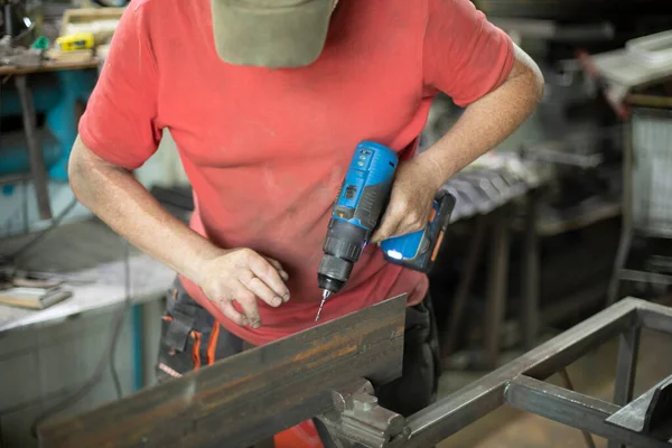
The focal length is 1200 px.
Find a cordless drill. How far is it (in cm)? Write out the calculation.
Pixel: (366, 217)
Edges: (317, 318), (398, 157)
Apparent span = sqrt((398 - 317)**2 + (318 - 157)**2) = 180 px
Real span ~ 23.5 cm
Distance = focal length * real span / apparent span = 1200 * 23.5 / 180 = 156.7 cm
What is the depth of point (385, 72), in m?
1.61
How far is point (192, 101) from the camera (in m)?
1.59
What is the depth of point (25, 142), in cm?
219.7
